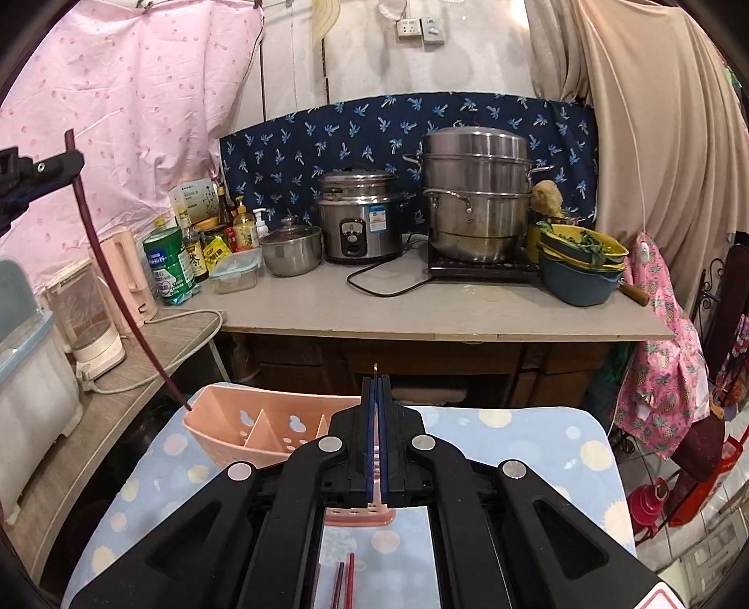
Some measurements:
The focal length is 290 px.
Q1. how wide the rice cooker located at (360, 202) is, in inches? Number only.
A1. 8.9

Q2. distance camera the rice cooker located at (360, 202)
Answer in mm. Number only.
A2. 724

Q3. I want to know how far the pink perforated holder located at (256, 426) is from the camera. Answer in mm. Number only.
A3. 241

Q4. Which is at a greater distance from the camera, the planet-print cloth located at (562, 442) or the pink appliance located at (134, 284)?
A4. pink appliance

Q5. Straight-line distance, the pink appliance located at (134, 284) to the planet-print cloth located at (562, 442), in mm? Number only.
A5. 878

